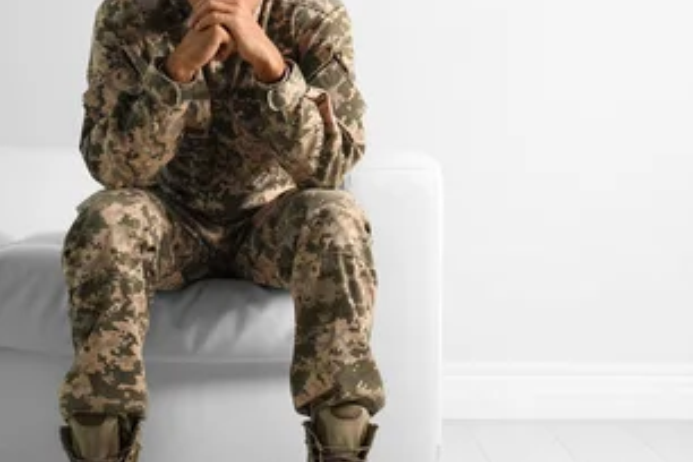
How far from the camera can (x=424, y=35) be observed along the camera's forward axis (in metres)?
3.42

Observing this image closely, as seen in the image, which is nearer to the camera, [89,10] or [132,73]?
[132,73]

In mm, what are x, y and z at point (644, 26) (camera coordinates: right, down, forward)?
(654, -450, 3421)

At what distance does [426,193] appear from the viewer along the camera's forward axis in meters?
2.49

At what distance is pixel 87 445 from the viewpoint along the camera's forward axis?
2177 millimetres

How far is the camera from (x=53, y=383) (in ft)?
8.02

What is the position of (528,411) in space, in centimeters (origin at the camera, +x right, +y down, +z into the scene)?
(40, 39, 344)

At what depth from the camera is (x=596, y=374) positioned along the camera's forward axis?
11.3ft

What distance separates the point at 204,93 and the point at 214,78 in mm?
123

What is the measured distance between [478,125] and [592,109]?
251 millimetres

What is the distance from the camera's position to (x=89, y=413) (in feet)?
7.11

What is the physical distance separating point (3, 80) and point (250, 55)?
4.54 ft

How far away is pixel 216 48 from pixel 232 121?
238mm

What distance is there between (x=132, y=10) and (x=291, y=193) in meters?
0.37

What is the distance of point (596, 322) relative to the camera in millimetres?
3465

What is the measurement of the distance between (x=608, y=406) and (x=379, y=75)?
2.88 ft

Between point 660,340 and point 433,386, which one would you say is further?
point 660,340

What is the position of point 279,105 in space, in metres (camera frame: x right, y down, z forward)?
(-0.09, -0.18, 2.19)

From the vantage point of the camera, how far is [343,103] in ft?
7.62

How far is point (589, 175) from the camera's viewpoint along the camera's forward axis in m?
3.44
